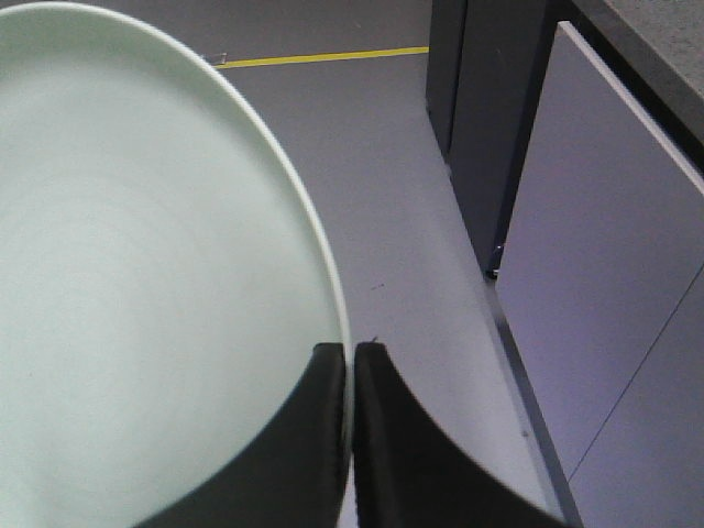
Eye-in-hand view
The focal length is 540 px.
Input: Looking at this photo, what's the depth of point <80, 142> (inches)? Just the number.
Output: 6.1
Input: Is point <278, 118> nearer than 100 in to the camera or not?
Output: yep
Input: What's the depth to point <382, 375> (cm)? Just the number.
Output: 9.9
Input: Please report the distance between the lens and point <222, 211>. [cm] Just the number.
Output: 15.4
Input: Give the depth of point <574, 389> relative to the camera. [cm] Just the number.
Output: 85.5
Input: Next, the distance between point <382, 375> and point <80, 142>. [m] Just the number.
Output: 0.112
